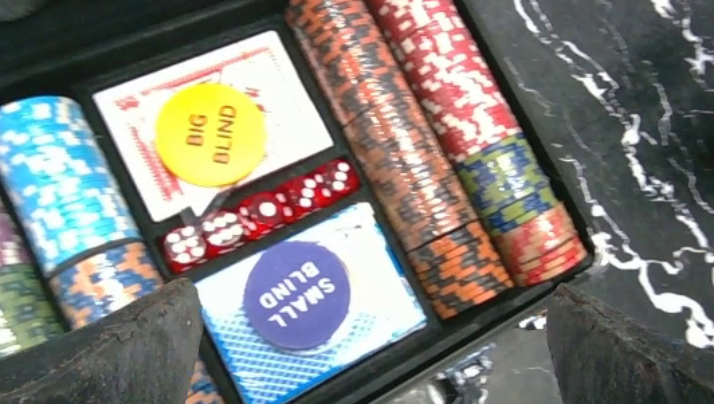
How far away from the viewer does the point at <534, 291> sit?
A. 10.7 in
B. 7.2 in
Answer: A
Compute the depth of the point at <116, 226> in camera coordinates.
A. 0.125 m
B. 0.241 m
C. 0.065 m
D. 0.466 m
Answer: B
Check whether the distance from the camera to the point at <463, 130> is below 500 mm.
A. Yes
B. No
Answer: A
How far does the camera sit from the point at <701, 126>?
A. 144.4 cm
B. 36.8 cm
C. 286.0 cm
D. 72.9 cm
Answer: B
